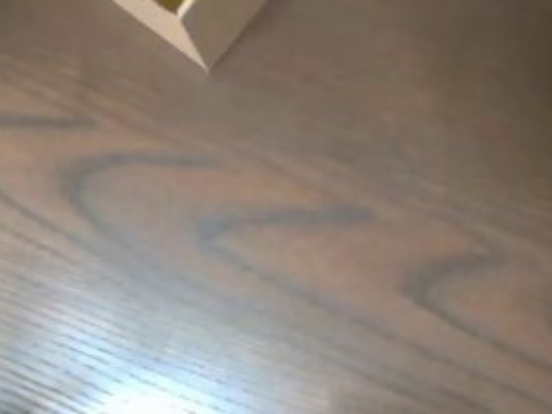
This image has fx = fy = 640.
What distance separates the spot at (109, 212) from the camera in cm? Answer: 43 centimeters.
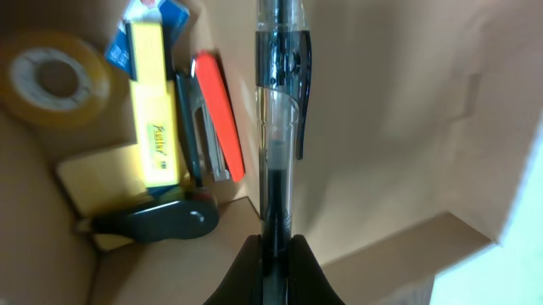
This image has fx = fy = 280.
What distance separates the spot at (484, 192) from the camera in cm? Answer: 18 centimeters.
